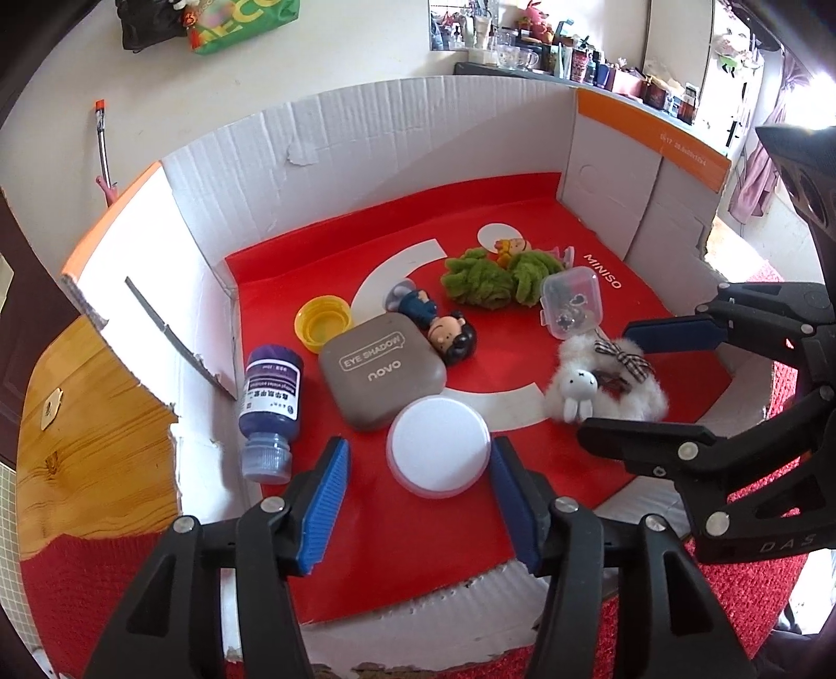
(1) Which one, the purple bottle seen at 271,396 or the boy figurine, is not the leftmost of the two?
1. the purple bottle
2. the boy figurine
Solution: 2.
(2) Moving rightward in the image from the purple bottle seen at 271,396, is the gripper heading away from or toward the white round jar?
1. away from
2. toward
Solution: 2.
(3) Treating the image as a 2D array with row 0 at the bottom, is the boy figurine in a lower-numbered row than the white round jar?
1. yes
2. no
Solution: 2.
